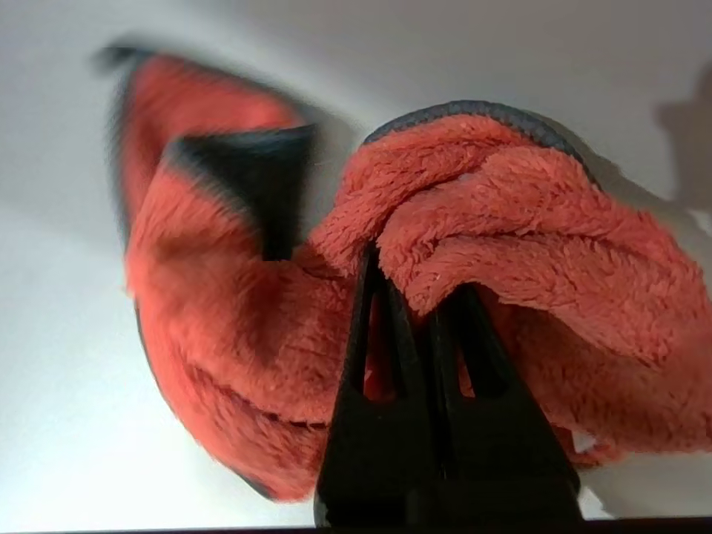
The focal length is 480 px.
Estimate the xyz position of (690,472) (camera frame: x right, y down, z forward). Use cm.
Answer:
(11.3, 7.0, 15.5)

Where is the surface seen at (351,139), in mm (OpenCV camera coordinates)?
(-2, -49, 185)

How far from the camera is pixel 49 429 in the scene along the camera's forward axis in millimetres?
209

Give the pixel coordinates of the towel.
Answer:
(529, 245)

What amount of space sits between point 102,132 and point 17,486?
160 millimetres

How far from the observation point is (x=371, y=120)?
0.186 meters

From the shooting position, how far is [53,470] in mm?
209

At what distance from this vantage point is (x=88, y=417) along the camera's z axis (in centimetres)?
20.2

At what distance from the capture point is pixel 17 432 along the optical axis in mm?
215

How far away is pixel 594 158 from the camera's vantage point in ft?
0.564

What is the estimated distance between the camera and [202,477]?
0.191 m

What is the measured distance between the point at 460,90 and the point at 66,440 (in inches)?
8.56

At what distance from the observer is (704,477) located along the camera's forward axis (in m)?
0.154
